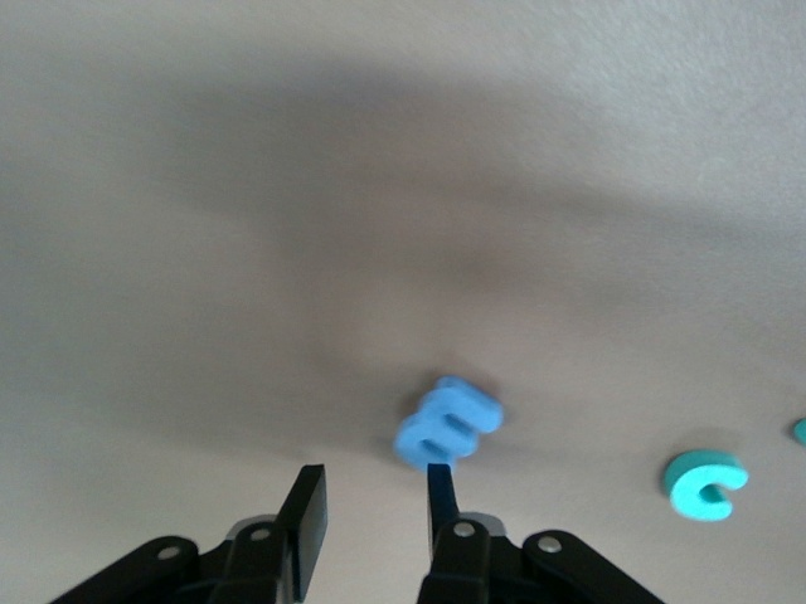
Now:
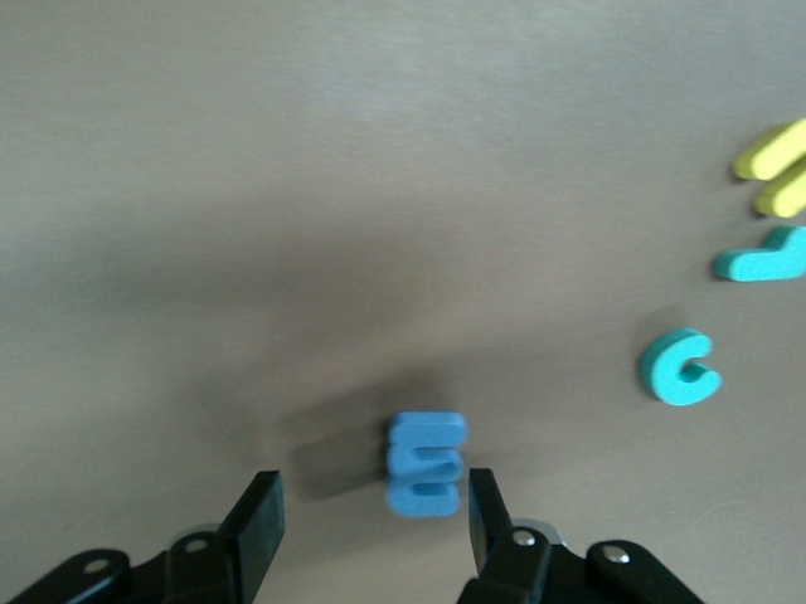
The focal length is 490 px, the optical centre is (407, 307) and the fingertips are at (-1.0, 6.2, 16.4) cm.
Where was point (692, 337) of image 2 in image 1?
[732, 468]
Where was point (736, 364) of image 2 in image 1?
[750, 509]
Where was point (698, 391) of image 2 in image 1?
[705, 512]
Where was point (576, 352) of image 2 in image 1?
[629, 420]
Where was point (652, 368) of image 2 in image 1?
[684, 473]
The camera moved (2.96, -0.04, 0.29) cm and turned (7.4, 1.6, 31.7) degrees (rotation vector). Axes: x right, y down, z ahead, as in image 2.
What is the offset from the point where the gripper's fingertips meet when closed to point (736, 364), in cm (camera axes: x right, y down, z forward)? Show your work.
Same point in image 1: (750, 509)
Lens distortion: small
Corrected for the turn = (750, 509) rotated by (-7.4, -1.6, -31.7) degrees = (814, 362)
Disparity in x = 814 − 736 = 78 px
Pixels from centre = 814 − 407 = 407 px
Depth = (focal length × move right − pixels from centre × move ahead) ÷ disparity = (490 × 2.96 − 407 × 0.29) ÷ 78 = (1450.4 − 118.03) ÷ 78 = 1332.37 ÷ 78 = 17.1 cm
Right of the camera = (x − centre x) × depth ÷ focal length = (736 − 407) × 17.1 ÷ 490 = 11.5 cm
Down from the camera = (y − centre y) × depth ÷ focal length = (364 − 307) × 17.1 ÷ 490 = 2.0 cm
From the fingertips = (right, down, depth) − fingertips = (11.5, 2.0, 17.1) − (-1.0, 6.2, 16.4) = (12.5, -4.2, 0.7) cm
Between the fingers? no
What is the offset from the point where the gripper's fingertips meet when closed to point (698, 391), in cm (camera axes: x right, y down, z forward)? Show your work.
Same point in image 1: (705, 512)
Lens distortion: small
Corrected for the turn = (705, 512) rotated by (-7.4, -1.6, -31.7) degrees = (780, 389)
Disparity in x = 780 − 698 = 82 px
Pixels from centre = 780 − 407 = 373 px
Depth = (focal length × move right − pixels from centre × move ahead) ÷ disparity = (490 × 2.96 − 373 × 0.29) ÷ 82 = (1450.4 − 108.17) ÷ 82 = 1342.23 ÷ 82 = 16.4 cm
Right of the camera = (x − centre x) × depth ÷ focal length = (698 − 407) × 16.4 ÷ 490 = 9.7 cm
Down from the camera = (y − centre y) × depth ÷ focal length = (391 − 307) × 16.4 ÷ 490 = 2.8 cm
From the fingertips = (right, down, depth) − fingertips = (9.7, 2.8, 16.4) − (-1.0, 6.2, 16.4) = (10.7, -3.4, 0.0) cm
Between the fingers? no
